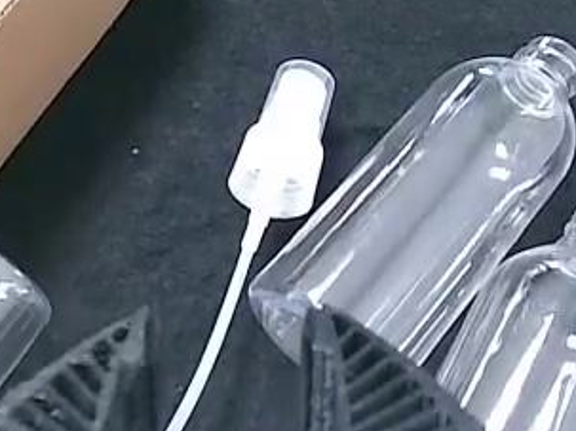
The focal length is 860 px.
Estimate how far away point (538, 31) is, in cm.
25.7
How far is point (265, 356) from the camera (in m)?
0.212
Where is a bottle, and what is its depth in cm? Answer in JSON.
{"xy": [405, 242], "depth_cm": 19.6}
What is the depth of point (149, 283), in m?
0.221
